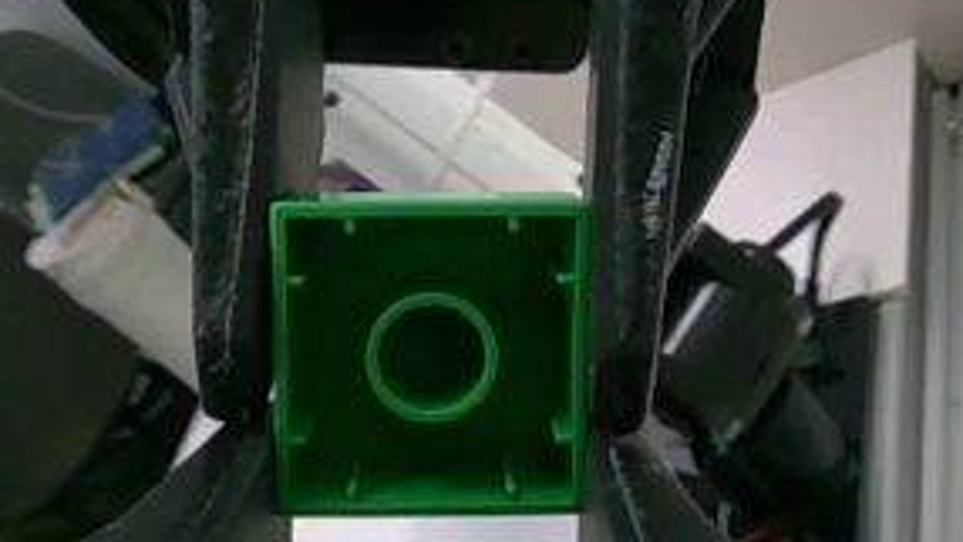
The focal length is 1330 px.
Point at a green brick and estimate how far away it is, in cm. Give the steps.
Position in the image: (432, 314)
Edge pixels: (430, 200), (430, 513)
Apparent size = 513 - 200 = 313 px
Physical size: about 3.2 cm
Depth = focal length * physical size / apparent size = 1330 * 3.2 / 313 = 13.6 cm
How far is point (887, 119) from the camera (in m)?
0.745
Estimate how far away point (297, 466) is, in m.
0.137
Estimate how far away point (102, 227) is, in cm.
93.1
